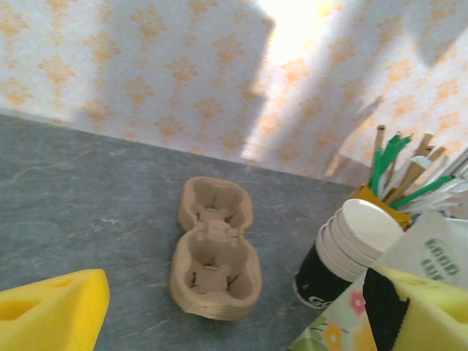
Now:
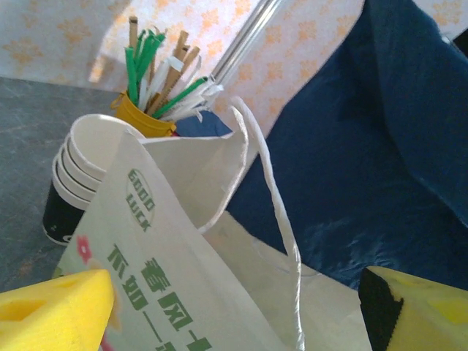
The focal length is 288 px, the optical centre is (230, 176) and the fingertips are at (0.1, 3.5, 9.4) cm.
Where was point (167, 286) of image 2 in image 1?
out of view
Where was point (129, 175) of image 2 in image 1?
[426, 243]
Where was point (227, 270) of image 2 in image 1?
out of view
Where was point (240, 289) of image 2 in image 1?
out of view
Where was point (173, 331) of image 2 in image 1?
out of view
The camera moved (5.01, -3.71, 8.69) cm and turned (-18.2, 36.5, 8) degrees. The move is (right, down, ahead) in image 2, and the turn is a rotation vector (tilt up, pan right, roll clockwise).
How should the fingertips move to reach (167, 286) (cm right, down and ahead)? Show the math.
Match in image 1: out of view, so can't triangulate
Depth ≈ 15.8 cm
Right of the camera = (x - centre x) · depth / focal length = (167 - 230) · 15.8 / 288 = -3.5 cm
Down from the camera = (y - centre y) · depth / focal length = (286 - 176) · 15.8 / 288 = 6.0 cm
From the fingertips = (right, down, depth) - fingertips = (-3.5, 6.0, 15.8) - (0.1, 3.5, 9.4) = (-3.6, 2.5, 6.4) cm
Would the fingertips close on that exact spot? no
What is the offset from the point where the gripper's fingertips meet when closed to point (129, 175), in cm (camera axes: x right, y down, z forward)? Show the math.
Match in image 1: (426, 243)
Lens distortion: small
Corrected for the turn = (426, 243) rotated by (18.2, -36.5, -8) degrees = (217, 133)
Disparity in x = 217 - 129 = 88 px
Pixels from centre = 217 - 230 = -13 px
Depth = (focal length · move right - pixels from centre · move ahead) / disparity = (288 · 5.01 - (-13) · 8.69) / 88 = (1442.88 - (-112.97)) / 88 = 1555.85 / 88 = 17.7 cm
Right of the camera = (x - centre x) · depth / focal length = (129 - 230) · 17.7 / 288 = -6.2 cm
Down from the camera = (y - centre y) · depth / focal length = (175 - 176) · 17.7 / 288 = -0.1 cm
From the fingertips = (right, down, depth) - fingertips = (-6.2, -0.1, 17.7) - (0.1, 3.5, 9.4) = (-6.3, -3.6, 8.3) cm
Would the fingertips close on that exact spot? no
